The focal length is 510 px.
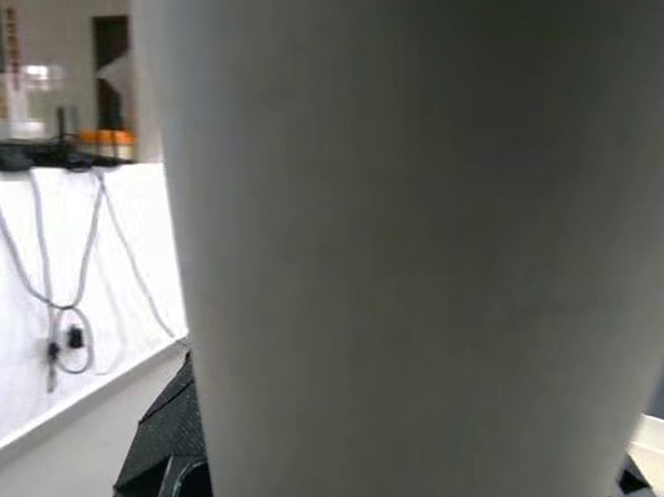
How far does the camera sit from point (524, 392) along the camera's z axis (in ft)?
0.18

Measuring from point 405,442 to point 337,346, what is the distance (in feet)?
0.04

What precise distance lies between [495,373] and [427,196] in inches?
0.79

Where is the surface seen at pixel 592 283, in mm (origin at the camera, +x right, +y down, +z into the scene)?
(27, 4, 53)

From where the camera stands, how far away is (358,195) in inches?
2.02

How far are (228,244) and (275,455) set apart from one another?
0.085 ft

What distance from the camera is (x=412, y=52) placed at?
0.05 meters

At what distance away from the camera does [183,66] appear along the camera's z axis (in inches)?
2.13

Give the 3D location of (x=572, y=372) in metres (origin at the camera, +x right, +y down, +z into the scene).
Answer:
(0.025, 0.013, 0.055)

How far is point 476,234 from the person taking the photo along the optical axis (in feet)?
0.17

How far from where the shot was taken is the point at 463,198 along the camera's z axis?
2.01 inches

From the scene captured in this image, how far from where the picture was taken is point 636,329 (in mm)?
56

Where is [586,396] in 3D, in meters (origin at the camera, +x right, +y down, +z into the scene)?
(0.028, 0.016, 0.056)

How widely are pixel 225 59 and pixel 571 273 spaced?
0.04m

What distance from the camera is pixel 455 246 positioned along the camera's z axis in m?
0.05

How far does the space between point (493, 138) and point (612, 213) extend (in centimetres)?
1.5

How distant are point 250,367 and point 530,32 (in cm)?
4.6

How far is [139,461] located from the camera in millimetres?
74
